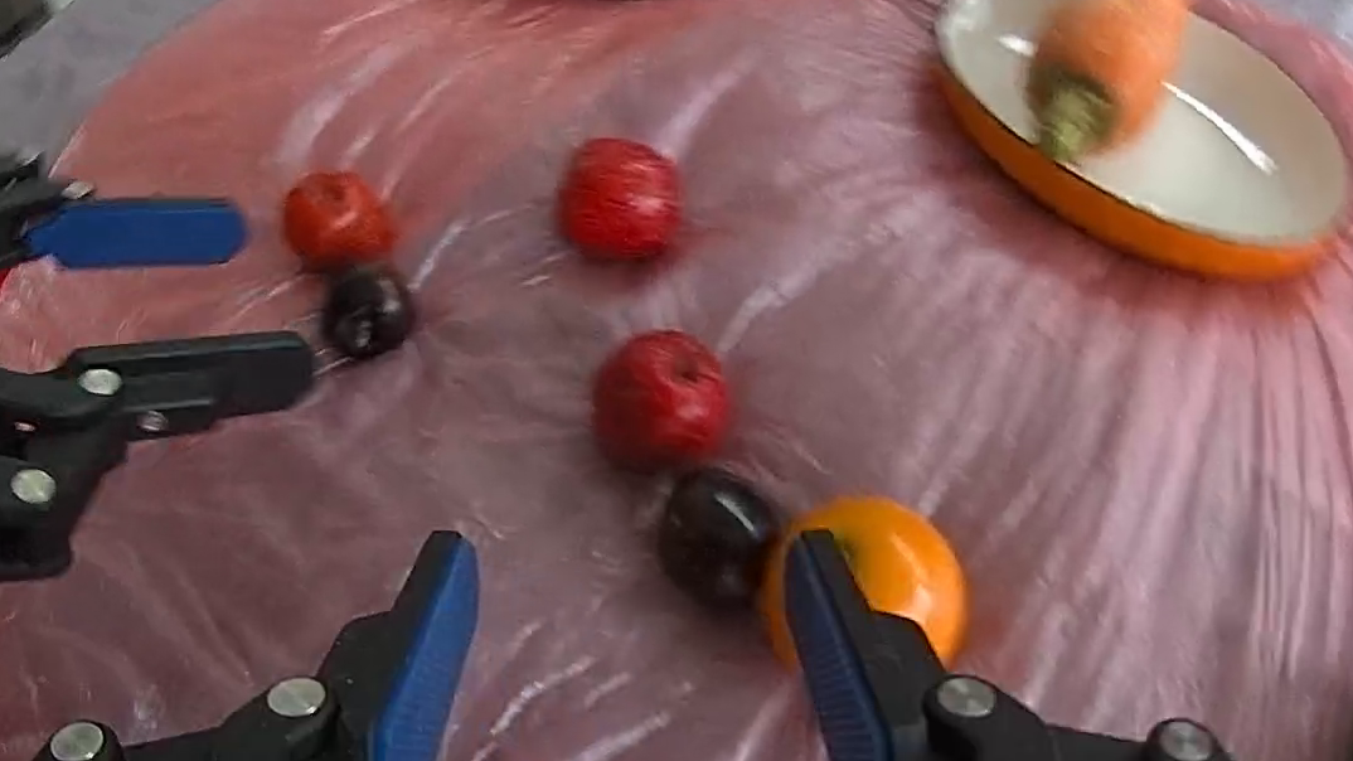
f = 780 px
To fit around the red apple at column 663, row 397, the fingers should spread 3.0 cm.
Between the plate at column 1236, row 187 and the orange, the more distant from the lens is the plate.
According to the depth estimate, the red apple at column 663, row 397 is 16.7 cm from the camera.
